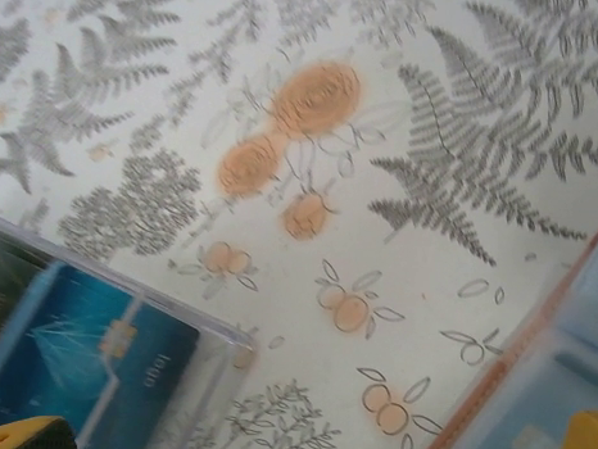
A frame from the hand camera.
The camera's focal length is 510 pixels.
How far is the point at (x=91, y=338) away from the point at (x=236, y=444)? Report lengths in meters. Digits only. 0.059
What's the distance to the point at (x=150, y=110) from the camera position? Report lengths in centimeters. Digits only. 26.0
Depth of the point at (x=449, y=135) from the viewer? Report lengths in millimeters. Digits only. 189
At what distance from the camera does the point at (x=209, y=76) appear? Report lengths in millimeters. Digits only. 254
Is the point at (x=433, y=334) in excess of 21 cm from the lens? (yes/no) No
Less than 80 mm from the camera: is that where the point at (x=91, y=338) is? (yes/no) No
